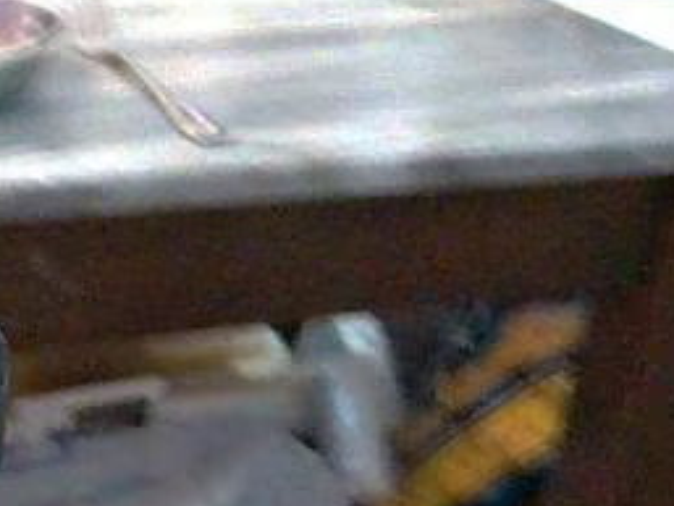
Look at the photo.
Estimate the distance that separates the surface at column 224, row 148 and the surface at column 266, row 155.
around 1.9 cm
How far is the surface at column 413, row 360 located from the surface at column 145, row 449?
around 29.1 cm
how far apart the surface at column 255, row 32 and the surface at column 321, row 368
around 50.6 cm
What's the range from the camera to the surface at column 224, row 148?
around 44.1 cm
